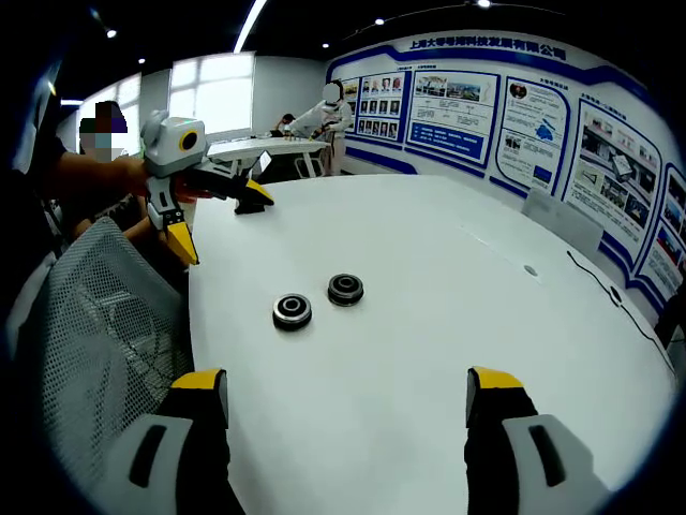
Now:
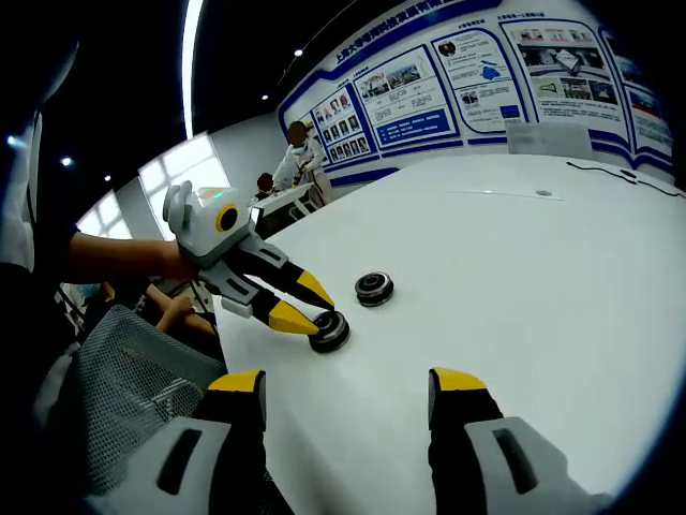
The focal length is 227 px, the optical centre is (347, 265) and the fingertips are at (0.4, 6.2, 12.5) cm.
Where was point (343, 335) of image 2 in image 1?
[304, 322]
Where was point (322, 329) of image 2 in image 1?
[288, 310]
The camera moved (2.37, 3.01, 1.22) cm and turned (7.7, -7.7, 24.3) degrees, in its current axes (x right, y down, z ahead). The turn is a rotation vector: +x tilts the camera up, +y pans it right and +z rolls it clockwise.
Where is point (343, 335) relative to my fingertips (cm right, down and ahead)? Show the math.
Match in image 1: (304, 322)
Lens distortion: small
With the camera's turn undone = (304, 322) rotated by (-7.7, 7.7, -24.3) degrees = (368, 361)
Parallax in y = 361 - 335 = 26 px
Pixels from centre = 361 - 265 = 96 px
Depth = (focal length * move down - pixels from centre * move ahead) / parallax = (227 * 3.01 - 96 * 1.22) / 26 = (683.27 - 117.12) / 26 = 566.15 / 26 = 21.8 cm
Right of the camera ~ -0.4 cm
Down from the camera ~ 6.9 cm
Offset = (right, down, depth) - fingertips = (-0.4, 6.9, 21.8) - (0.4, 6.2, 12.5) = (-0.8, 0.7, 9.3) cm
Would closing now pinch that exact spot? no
